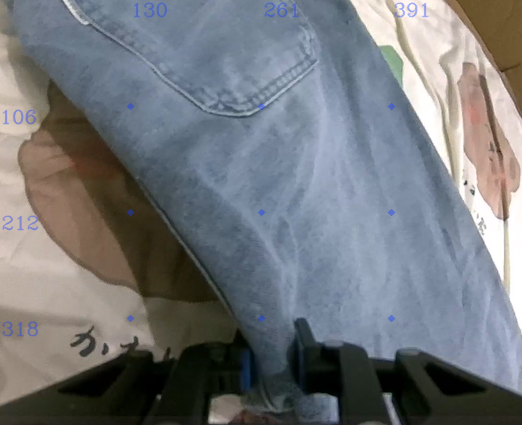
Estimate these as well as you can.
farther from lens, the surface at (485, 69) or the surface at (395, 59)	the surface at (485, 69)
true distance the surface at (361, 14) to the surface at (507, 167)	0.34 m
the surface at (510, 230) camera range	0.44 m
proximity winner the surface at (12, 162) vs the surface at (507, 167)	the surface at (12, 162)
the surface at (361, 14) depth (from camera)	0.35 m
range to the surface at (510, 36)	0.52 m
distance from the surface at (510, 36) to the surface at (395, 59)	0.43 m
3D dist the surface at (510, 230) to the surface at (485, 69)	0.29 m
